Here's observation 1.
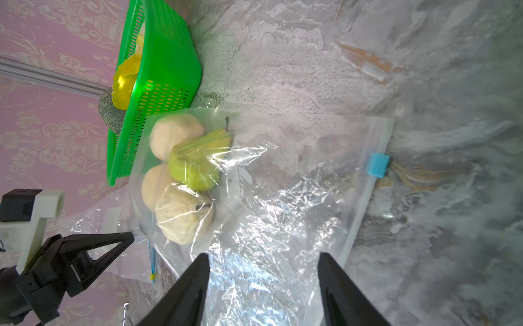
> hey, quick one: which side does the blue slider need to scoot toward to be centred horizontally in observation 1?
left
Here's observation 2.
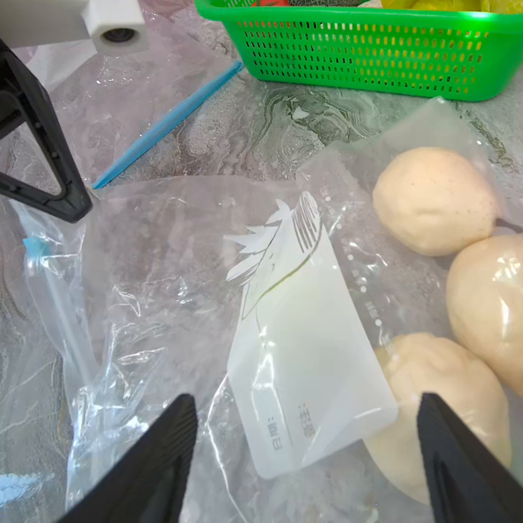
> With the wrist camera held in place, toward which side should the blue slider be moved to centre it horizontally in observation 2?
right
